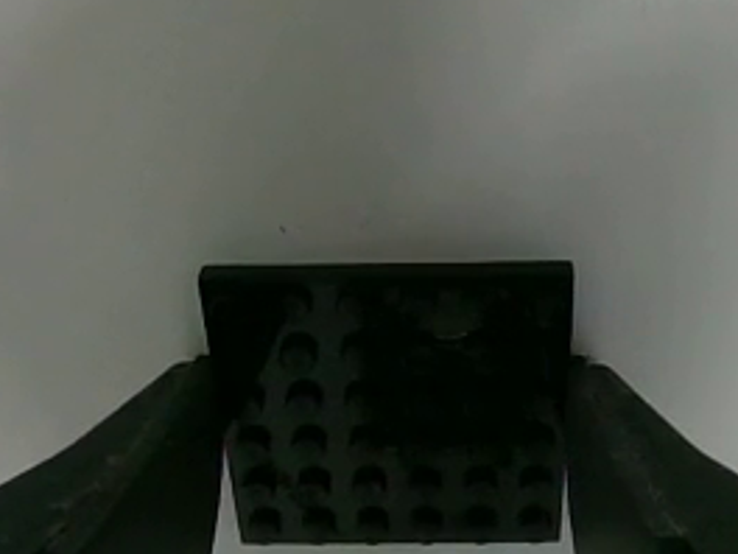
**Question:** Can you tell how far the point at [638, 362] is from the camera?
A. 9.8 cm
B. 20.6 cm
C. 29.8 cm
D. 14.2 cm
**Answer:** D

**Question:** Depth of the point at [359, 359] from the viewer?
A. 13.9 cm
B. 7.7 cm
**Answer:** A

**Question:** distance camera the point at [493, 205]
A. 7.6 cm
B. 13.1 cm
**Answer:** B

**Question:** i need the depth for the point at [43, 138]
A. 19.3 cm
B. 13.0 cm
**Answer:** B

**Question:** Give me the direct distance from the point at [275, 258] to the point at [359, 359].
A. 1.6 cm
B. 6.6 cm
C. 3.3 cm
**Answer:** A

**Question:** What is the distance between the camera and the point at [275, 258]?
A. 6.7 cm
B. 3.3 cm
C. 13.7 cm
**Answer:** C

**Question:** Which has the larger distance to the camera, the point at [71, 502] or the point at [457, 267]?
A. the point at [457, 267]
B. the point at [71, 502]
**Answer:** A

